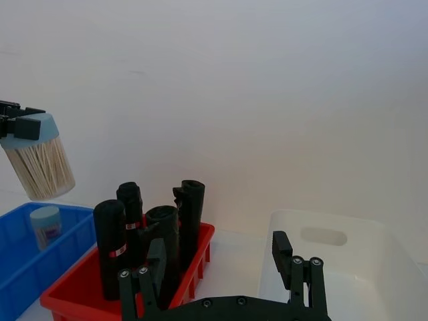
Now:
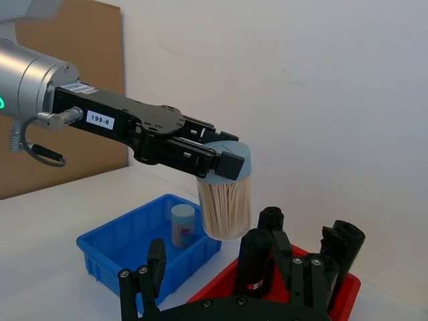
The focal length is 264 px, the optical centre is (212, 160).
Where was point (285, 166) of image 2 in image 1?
[145, 150]
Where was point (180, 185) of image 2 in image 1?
hidden
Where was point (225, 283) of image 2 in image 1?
[94, 264]
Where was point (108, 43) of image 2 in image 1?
out of view
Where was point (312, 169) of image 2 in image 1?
[167, 147]
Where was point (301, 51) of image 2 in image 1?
[134, 43]
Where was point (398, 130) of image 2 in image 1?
[219, 101]
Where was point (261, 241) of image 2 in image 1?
[112, 208]
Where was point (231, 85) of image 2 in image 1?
[78, 81]
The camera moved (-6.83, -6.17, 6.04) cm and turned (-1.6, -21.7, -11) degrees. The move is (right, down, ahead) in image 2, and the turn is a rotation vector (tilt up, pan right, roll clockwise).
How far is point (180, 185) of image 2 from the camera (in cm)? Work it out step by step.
Match in image 1: hidden, so can't triangulate
Depth by eye ≈ 80.3 cm
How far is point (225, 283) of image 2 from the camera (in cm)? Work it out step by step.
Match in image 1: (94, 264)
Lens distortion: small
Corrected for the turn = (94, 264) rotated by (1.6, 21.7, 11) degrees = (186, 233)
Disparity in y = 233 - 283 = -50 px
Pixels from centre = 233 - 160 = 73 px
Depth = (focal length · move down - pixels from centre · move ahead) / disparity = (264 · (-6.17) - 73 · 6.04) / (-50) = (-1628.88 - 440.92) / (-50) = -2069.8 / (-50) = 41.4 cm
